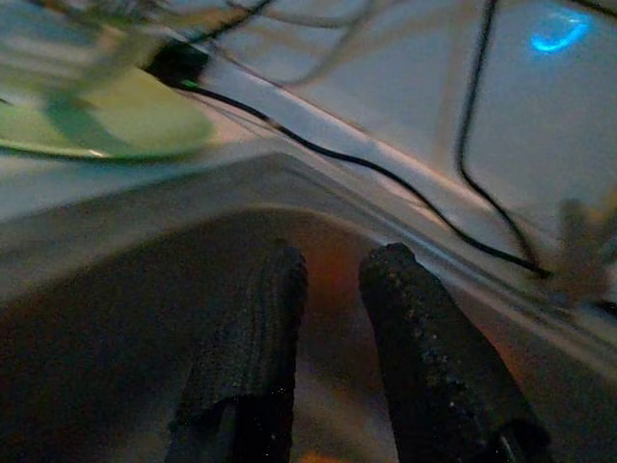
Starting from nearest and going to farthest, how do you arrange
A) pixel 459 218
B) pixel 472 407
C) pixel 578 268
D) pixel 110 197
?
1. pixel 472 407
2. pixel 110 197
3. pixel 578 268
4. pixel 459 218

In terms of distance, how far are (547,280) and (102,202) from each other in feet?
1.054

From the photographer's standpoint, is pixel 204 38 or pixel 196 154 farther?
pixel 204 38

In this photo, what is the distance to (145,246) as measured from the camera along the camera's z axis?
0.184 metres

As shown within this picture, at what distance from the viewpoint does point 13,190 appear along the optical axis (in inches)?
6.92

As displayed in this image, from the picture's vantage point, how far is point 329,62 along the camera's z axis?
367 millimetres

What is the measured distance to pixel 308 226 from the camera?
0.288 metres

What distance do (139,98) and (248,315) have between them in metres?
0.270

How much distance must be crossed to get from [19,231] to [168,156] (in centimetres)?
11.0

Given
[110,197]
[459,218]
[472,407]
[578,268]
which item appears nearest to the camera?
[472,407]

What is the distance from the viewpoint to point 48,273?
0.146 metres

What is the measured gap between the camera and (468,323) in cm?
7.2

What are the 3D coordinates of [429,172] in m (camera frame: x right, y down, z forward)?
(0.114, -0.054, 0.360)

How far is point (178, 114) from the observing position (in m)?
0.293

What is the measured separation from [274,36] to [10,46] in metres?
0.249

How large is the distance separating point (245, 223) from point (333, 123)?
18.0 cm

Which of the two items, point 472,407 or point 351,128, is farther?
point 351,128

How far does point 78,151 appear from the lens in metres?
0.214

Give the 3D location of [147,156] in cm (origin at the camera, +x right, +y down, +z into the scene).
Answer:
(-9.9, -4.5, 23.8)

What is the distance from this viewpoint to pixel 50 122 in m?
0.225

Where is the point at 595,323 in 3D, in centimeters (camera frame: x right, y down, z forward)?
(23.2, 7.5, 30.9)

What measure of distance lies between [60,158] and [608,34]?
1.241 ft

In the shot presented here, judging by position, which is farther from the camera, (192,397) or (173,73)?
(173,73)
